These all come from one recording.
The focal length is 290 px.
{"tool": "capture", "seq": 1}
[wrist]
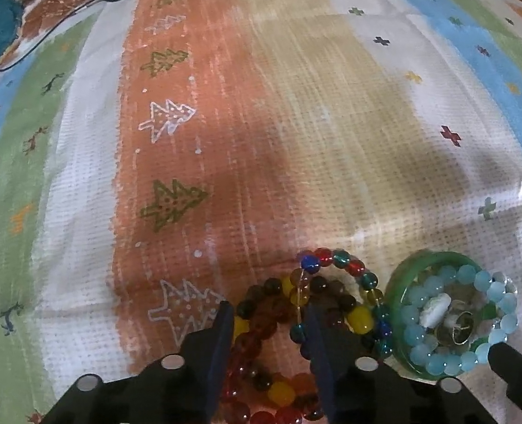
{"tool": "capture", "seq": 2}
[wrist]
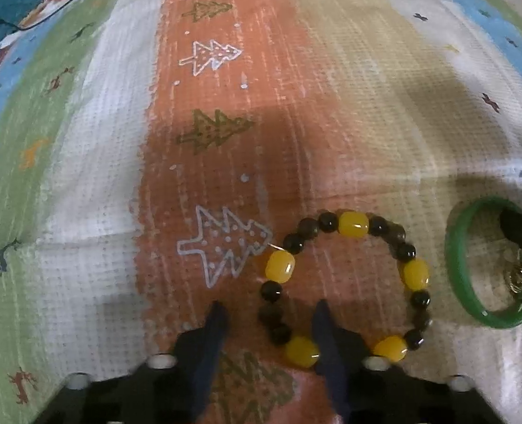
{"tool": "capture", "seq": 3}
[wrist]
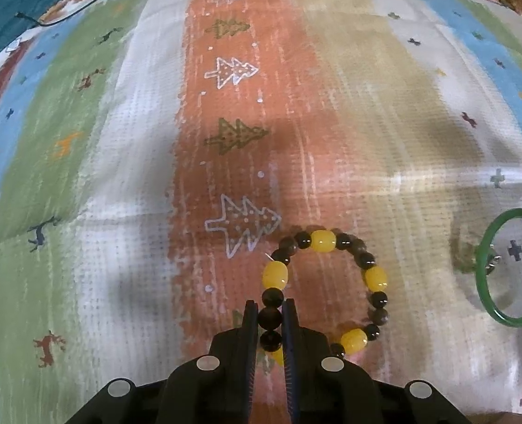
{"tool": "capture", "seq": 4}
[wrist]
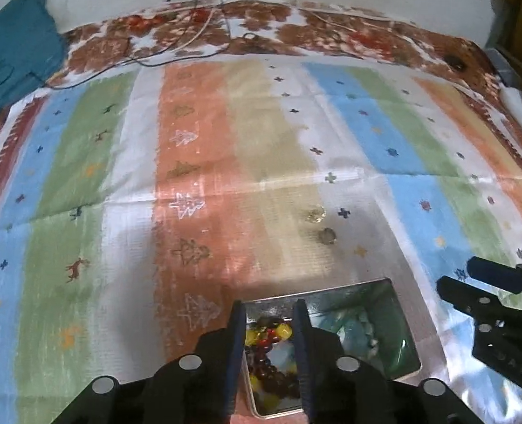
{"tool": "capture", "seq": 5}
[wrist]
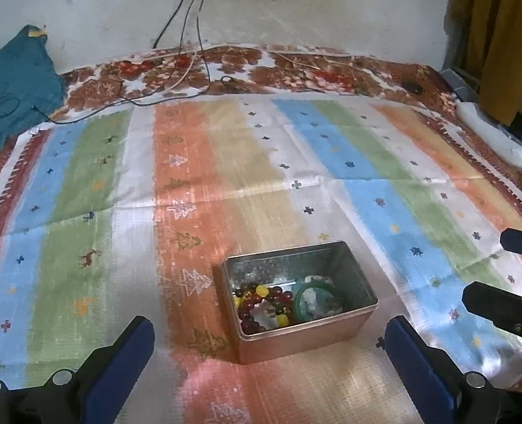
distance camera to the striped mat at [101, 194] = 423mm
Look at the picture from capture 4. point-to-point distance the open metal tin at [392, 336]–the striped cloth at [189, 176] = 302mm
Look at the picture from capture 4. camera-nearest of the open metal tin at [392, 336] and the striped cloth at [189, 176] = The open metal tin
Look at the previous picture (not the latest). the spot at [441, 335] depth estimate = 248mm
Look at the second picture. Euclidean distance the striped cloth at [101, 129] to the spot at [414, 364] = 215mm
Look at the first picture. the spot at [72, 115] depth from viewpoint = 203mm
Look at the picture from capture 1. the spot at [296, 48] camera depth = 206mm
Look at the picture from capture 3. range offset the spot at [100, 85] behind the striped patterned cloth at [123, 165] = 39mm
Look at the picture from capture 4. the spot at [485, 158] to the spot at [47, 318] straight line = 808mm
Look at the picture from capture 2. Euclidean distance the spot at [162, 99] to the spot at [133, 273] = 106mm
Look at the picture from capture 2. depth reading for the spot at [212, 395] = 98mm
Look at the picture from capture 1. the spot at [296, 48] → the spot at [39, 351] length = 291mm
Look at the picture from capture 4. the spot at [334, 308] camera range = 256mm
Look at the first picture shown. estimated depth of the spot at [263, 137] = 175mm
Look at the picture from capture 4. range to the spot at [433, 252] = 324mm
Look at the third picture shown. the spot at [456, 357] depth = 124mm
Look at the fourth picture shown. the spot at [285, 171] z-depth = 380mm
